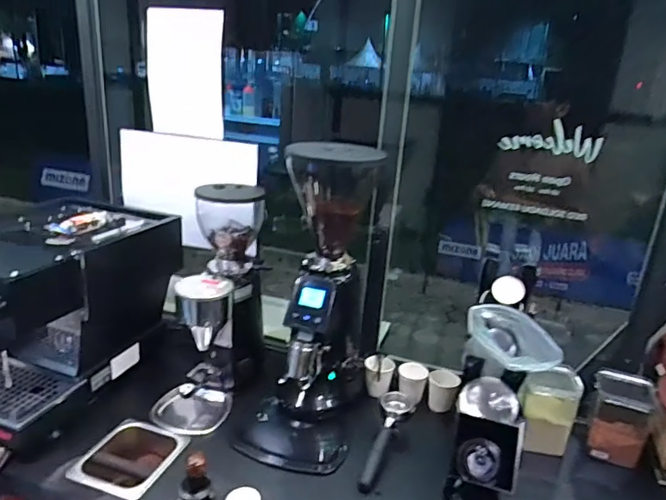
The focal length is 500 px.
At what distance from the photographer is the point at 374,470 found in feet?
3.06

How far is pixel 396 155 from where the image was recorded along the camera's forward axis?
1150 mm

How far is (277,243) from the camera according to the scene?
1.59m

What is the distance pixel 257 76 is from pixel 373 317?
6.271 ft

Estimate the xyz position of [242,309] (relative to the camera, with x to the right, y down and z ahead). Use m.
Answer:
(-0.205, 0.134, 1.130)

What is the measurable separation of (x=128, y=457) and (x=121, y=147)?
2.664 feet

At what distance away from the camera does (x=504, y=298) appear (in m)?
0.91

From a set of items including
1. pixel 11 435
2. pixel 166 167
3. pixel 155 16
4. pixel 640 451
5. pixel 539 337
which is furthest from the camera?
pixel 166 167

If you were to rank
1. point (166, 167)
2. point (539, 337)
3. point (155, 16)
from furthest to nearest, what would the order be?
point (166, 167) → point (155, 16) → point (539, 337)

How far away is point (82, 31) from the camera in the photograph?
1.28 metres

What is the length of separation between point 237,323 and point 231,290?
0.10 metres

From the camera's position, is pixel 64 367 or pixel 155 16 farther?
pixel 155 16

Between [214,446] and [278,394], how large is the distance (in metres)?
0.22

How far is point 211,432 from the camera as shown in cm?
103.7

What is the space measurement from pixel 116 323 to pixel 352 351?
0.53 metres

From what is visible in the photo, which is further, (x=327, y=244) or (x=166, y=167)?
(x=166, y=167)

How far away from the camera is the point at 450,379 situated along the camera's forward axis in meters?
1.12

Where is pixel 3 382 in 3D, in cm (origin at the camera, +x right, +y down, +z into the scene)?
(-66.8, 26.8, 100.7)

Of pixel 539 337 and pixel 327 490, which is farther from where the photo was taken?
pixel 327 490

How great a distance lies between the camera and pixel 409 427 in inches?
43.88

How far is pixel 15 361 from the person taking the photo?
100.6cm

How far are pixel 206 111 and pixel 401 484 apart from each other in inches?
38.00

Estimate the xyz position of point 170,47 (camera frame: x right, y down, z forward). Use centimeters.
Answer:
(-40.1, -49.8, 122.5)
